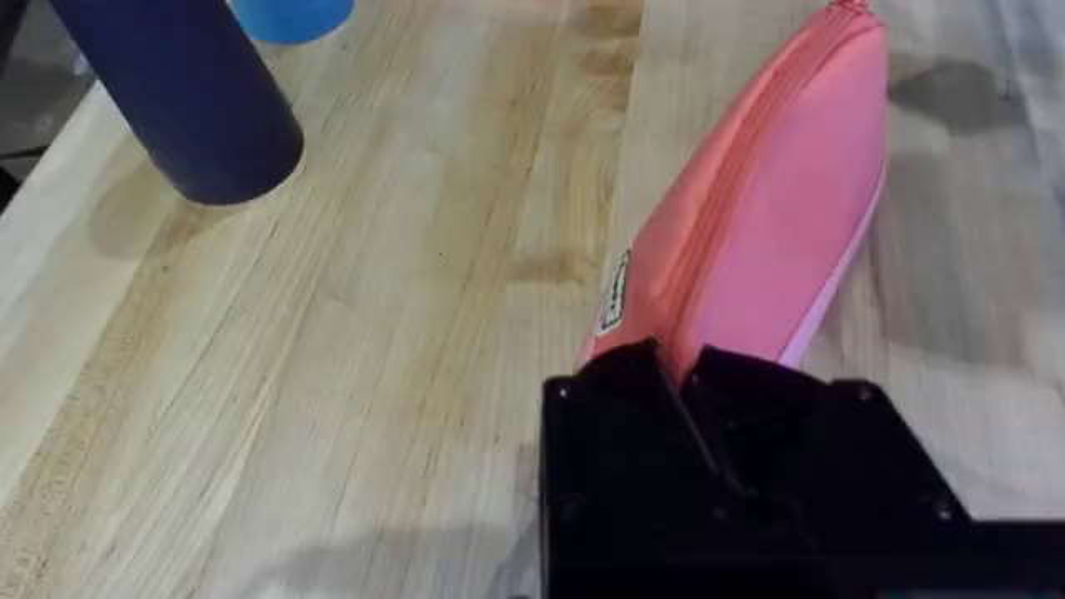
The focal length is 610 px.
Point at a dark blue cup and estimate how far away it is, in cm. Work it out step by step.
Pixel: (185, 90)
Endpoints: (124, 117), (247, 38)
Span in pixels = sqrt((247 - 124)^2 + (117 - 38)^2) = 146 px
Real span: about 6.7 cm
Distance = focal length * real span / span in pixels = 610 * 6.7 / 146 = 28.0 cm
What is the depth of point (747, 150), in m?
0.211
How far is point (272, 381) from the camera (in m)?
0.276
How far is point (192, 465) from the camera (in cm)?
25.9
